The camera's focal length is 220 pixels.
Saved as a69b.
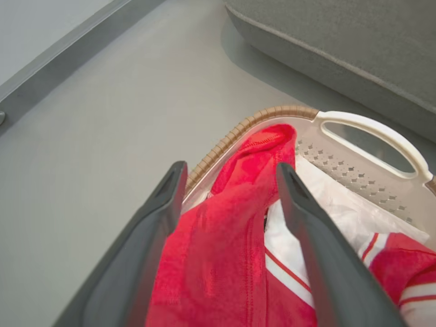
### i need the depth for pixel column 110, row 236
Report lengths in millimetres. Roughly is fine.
330 mm

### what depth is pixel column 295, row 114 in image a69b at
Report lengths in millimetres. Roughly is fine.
220 mm

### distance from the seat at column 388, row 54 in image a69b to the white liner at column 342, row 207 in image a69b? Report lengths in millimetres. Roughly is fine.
184 mm

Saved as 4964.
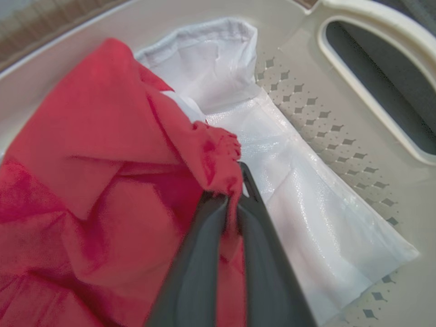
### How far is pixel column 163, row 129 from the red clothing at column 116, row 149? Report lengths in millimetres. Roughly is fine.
22 mm

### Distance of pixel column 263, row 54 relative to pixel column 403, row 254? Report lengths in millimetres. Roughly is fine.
158 mm

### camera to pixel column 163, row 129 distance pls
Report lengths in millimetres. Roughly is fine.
96 mm

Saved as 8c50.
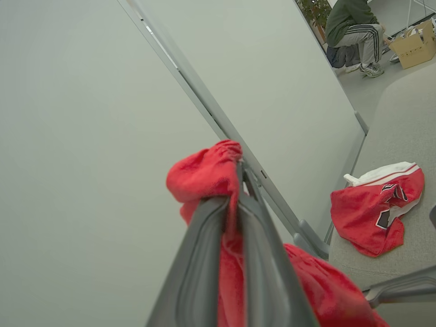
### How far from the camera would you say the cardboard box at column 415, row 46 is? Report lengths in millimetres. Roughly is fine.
1845 mm

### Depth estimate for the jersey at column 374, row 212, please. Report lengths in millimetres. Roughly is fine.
440 mm

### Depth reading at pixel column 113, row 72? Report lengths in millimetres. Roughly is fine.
525 mm

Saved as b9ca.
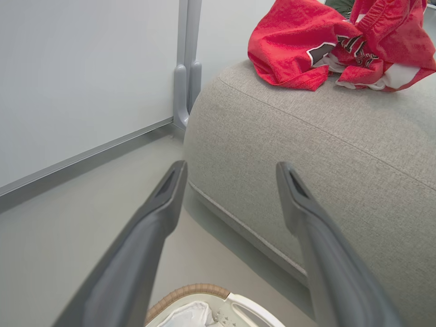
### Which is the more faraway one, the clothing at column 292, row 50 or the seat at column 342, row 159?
the clothing

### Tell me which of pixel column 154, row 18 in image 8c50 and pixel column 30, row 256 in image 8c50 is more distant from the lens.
pixel column 154, row 18 in image 8c50

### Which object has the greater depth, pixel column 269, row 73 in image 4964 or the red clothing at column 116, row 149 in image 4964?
pixel column 269, row 73 in image 4964

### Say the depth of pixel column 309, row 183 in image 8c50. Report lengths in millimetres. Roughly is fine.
880 mm

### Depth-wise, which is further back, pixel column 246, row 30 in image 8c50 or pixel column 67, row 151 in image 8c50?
pixel column 246, row 30 in image 8c50

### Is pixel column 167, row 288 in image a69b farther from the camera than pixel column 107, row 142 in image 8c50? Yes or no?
no

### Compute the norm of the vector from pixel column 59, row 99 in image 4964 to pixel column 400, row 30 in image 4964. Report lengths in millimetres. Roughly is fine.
146 mm

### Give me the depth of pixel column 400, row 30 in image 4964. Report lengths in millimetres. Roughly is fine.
84 mm

